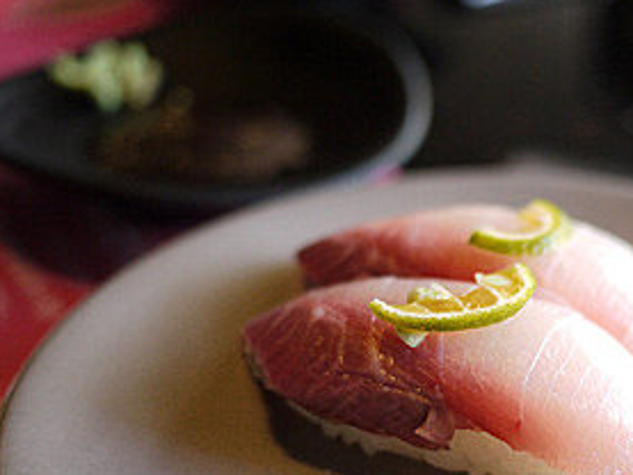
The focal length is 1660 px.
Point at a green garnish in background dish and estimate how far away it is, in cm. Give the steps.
Position in the image: (110, 74)
Edges: (46, 67), (163, 78)
Apparent span = sqrt((163 - 46)^2 + (78 - 67)^2) = 118 px
True span: about 3.0 cm
Depth = focal length * true span / apparent span = 1660 * 3.0 / 118 = 42.2 cm
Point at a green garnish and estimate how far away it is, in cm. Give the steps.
Position in the image: (458, 307)
Edges: (385, 320), (535, 284)
Apparent span = sqrt((535 - 385)^2 + (320 - 284)^2) = 154 px
True span: about 2.6 cm
Depth = focal length * true span / apparent span = 1660 * 2.6 / 154 = 28.0 cm
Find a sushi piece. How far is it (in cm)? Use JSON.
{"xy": [499, 400], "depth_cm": 27.1}
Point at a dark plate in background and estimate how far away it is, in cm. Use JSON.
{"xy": [236, 67], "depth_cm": 45.1}
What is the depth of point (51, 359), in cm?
29.2
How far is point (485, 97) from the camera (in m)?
0.469
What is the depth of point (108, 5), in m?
0.513
